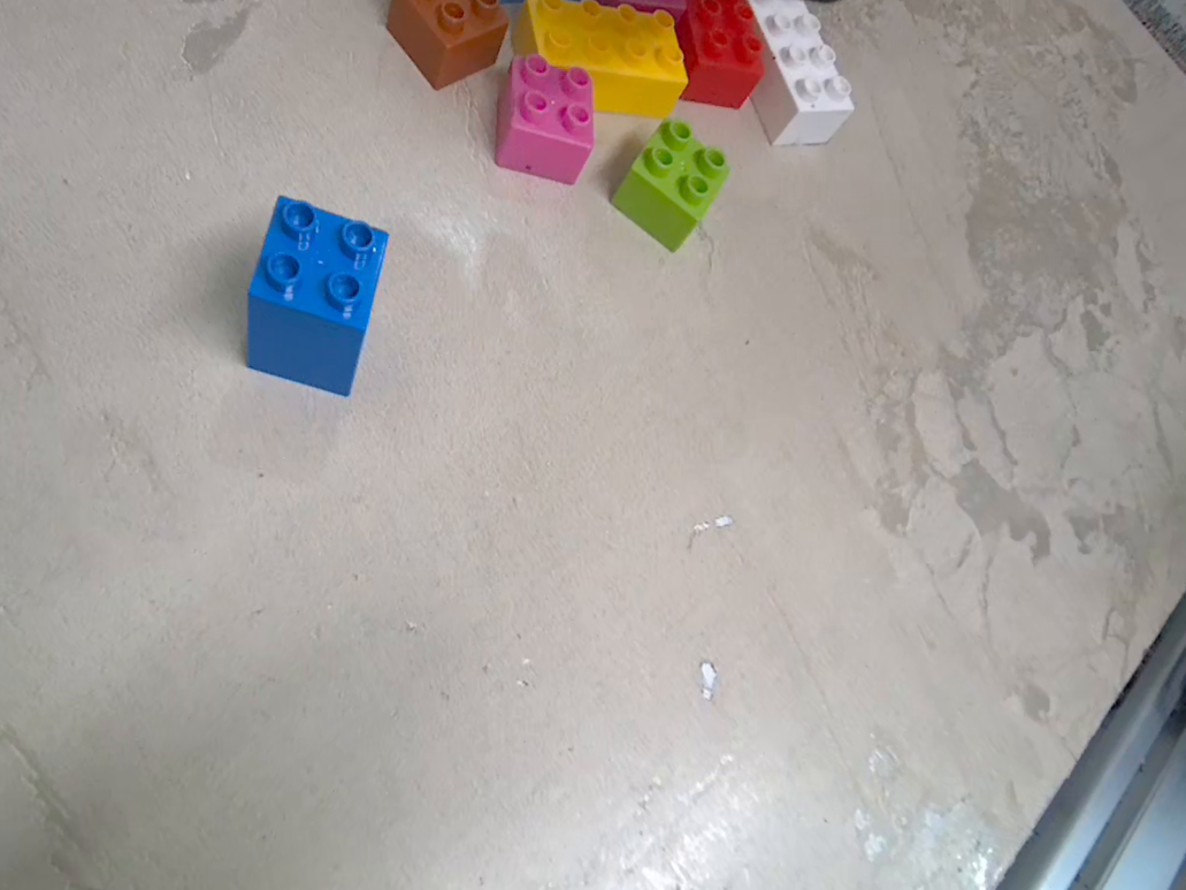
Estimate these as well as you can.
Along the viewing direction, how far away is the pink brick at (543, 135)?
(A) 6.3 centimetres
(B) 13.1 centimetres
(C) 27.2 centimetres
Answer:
(C)
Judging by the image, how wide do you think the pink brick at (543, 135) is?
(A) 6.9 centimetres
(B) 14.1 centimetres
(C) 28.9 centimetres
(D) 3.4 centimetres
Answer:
(D)
